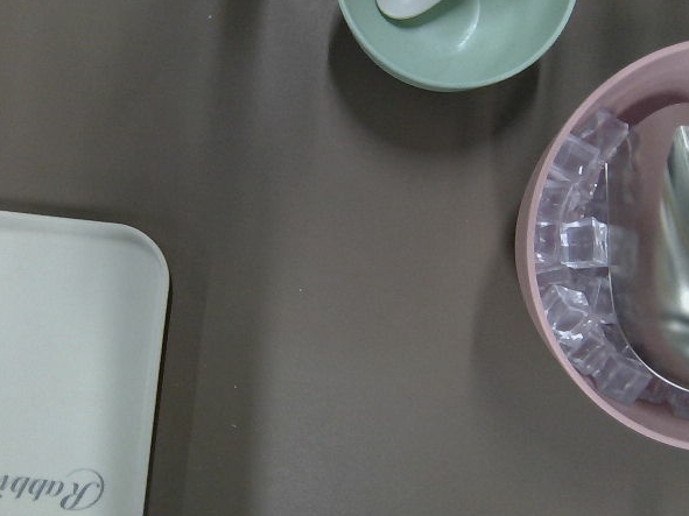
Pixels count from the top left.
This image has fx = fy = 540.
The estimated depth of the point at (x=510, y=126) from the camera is 13.8 inches.
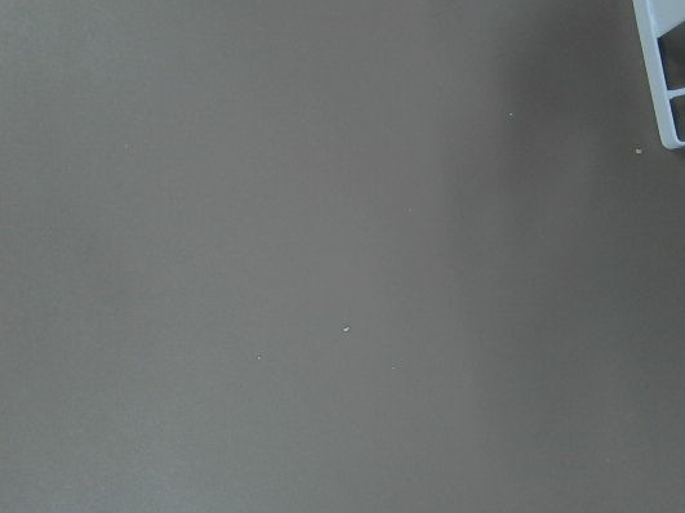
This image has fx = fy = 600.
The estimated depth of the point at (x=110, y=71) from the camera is 13.0 inches.
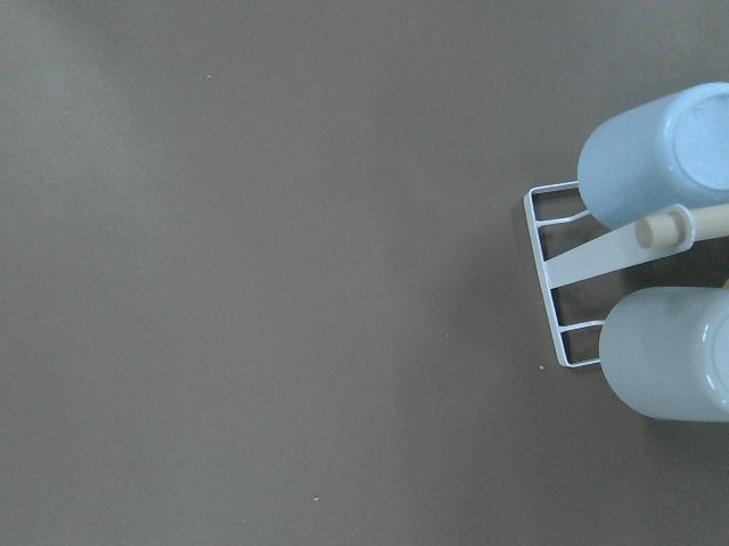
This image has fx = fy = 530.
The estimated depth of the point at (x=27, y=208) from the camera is 15.8 inches.
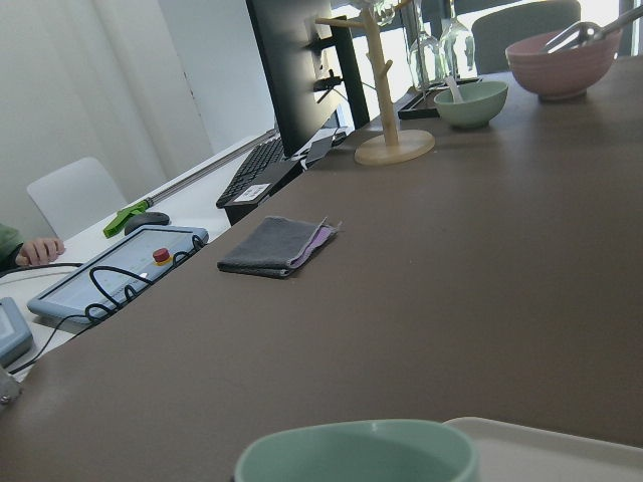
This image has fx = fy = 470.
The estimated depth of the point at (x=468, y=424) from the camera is 12.3 inches.
